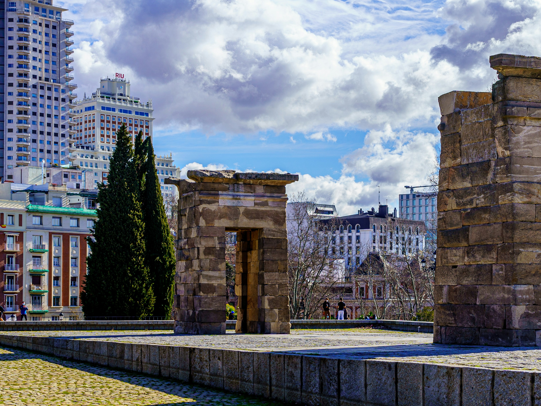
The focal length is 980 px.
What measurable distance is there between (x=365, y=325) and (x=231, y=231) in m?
11.6

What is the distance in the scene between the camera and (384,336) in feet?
64.9

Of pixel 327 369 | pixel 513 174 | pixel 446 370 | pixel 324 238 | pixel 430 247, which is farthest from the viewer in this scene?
pixel 430 247

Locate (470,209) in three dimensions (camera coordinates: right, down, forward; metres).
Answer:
(2.63, 0.09, 12.71)

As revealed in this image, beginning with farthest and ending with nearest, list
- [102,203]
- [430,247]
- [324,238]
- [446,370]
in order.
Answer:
[430,247] → [324,238] → [102,203] → [446,370]

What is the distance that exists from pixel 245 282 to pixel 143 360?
27.8 feet

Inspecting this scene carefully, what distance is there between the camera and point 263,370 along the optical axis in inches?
452

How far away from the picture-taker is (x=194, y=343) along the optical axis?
1577 centimetres

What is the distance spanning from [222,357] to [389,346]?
2.18 metres

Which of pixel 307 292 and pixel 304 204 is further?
pixel 304 204

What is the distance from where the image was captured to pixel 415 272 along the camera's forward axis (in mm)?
60665

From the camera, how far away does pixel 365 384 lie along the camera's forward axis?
9440 mm

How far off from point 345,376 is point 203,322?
1335 centimetres

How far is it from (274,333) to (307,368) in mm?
12458

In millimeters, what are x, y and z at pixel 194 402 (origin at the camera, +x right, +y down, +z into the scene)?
(-850, 2258, 11218)

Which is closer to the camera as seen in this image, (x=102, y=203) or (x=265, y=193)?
(x=265, y=193)

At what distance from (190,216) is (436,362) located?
14.7 m

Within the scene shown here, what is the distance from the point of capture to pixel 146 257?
142ft

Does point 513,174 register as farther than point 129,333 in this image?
No

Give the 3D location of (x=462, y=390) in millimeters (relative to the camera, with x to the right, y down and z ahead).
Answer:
(1567, 1531, 7931)

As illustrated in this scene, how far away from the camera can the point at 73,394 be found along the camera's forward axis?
1212 centimetres

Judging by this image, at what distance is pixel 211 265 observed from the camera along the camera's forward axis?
22738mm

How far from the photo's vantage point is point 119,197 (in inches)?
1700
